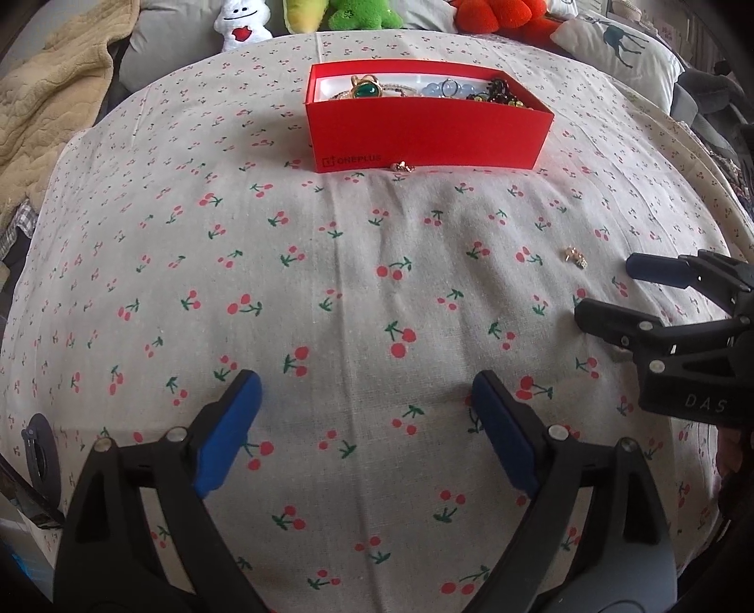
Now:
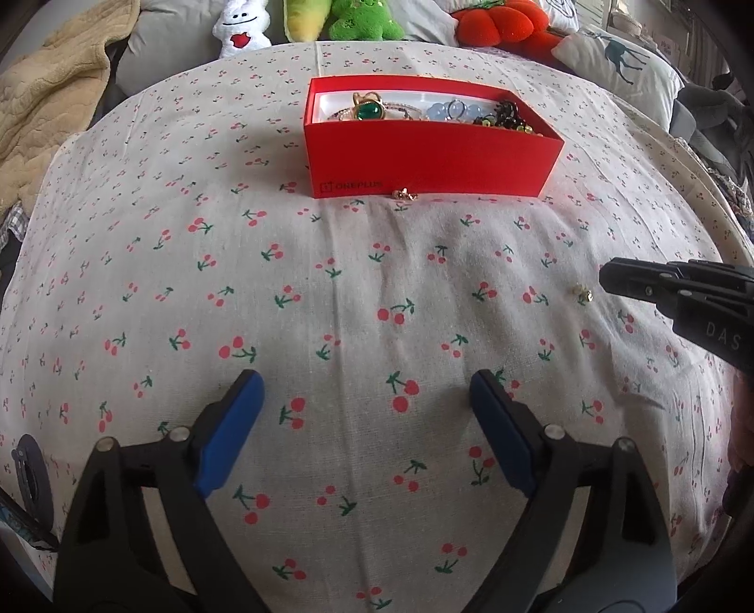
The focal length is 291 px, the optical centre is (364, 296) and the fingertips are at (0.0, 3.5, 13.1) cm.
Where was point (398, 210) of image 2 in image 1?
[396, 180]
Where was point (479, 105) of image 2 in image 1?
[473, 85]
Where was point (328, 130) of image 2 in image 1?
[328, 108]
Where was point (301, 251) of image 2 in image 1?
[305, 217]
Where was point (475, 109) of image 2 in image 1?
[469, 88]
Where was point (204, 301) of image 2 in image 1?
[214, 264]
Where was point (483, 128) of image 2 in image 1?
[475, 103]
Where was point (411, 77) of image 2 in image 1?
[408, 61]
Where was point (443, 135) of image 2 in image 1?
[438, 111]
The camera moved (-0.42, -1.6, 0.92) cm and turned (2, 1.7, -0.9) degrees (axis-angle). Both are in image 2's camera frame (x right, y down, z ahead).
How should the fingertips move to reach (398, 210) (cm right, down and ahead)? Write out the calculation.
In image 1: (396, 180)
Lens distortion: too large to triangulate
Depth ≈ 17.1 cm
Right of the camera ≈ 2.1 cm
Down from the camera ≈ -5.3 cm
Offset = (right, down, depth) − fingertips = (2.1, -5.3, 17.1) − (0.0, 3.5, 13.1) = (2.1, -8.8, 4.0) cm
Between the fingers? no
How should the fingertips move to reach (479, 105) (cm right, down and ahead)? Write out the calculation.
In image 1: (473, 85)
Lens distortion: too large to triangulate
Depth ≈ 19.4 cm
Right of the camera ≈ 9.8 cm
Down from the camera ≈ -16.3 cm
Offset = (right, down, depth) − fingertips = (9.8, -16.3, 19.4) − (0.0, 3.5, 13.1) = (9.8, -19.8, 6.3) cm
Between the fingers? no
